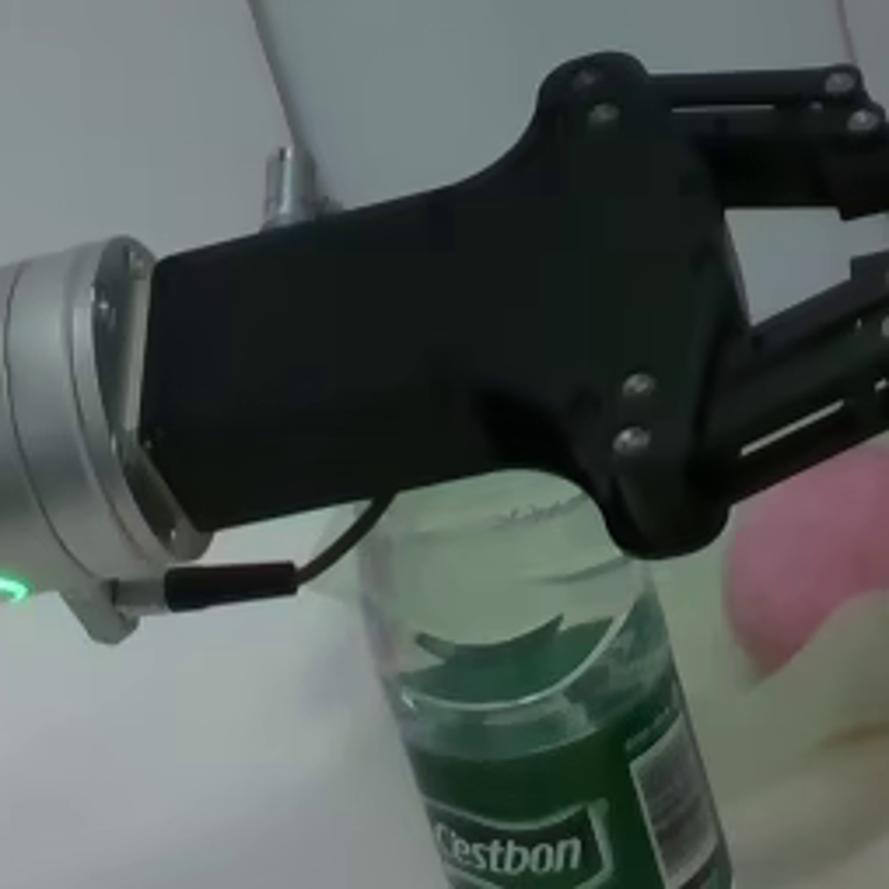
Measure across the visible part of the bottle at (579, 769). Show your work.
Physical size ~ 5.6 cm
Edge pixels: (427, 811), (694, 739)
Size in pixels = sqrt((694 - 427)**2 + (811 - 739)**2) = 277 px
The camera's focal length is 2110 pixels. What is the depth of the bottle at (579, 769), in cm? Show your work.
Depth = focal length * physical size / size in pixels = 2110 * 5.6 / 277 = 42.7 cm
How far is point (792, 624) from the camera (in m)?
0.529
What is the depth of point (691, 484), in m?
0.314
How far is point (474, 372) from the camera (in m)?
0.329
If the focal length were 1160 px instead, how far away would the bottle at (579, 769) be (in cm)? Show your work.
Depth = focal length * physical size / size in pixels = 1160 * 5.6 / 277 = 23.5 cm
